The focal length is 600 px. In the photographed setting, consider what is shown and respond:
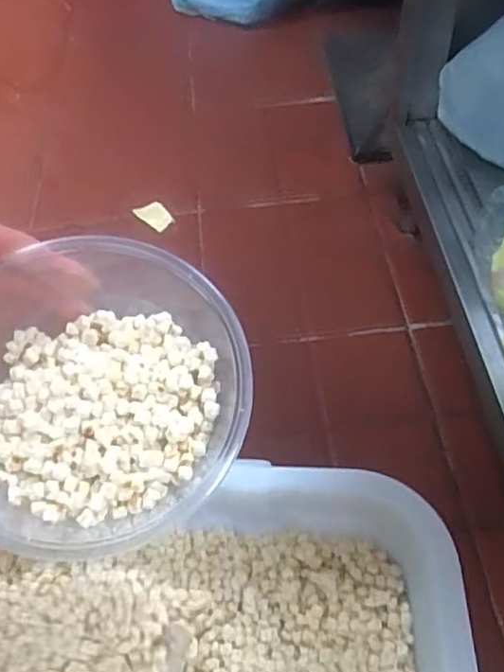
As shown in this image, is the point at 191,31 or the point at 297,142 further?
the point at 191,31

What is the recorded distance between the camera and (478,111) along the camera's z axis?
768 mm

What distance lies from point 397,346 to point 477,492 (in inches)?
9.04

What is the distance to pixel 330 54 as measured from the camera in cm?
122.2

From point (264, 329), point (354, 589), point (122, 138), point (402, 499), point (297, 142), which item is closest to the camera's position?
point (402, 499)

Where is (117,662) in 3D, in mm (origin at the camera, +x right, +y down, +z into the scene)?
(-91, 223, 413)

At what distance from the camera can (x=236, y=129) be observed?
4.107 feet

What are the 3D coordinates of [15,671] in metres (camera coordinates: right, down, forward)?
(-0.159, 0.226, 0.408)

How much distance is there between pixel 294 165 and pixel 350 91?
0.578 feet

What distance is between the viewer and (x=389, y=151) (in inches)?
41.97

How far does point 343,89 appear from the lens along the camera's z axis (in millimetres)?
1162

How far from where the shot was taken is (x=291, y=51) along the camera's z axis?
127.3 cm

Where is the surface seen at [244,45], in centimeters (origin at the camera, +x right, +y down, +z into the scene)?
(-1.6, -68.1, 139.2)

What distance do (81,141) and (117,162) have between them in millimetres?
113

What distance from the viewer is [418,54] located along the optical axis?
3.357 ft

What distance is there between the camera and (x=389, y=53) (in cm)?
109.6

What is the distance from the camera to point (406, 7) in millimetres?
1025

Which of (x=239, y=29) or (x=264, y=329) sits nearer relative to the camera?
(x=264, y=329)

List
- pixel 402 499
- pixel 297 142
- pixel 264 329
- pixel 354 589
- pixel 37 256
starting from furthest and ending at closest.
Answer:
pixel 297 142
pixel 264 329
pixel 354 589
pixel 402 499
pixel 37 256

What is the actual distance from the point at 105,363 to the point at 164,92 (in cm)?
117.7

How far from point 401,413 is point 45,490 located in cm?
65.1

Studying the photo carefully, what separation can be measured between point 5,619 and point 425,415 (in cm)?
61.3

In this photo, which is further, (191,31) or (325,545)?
(191,31)
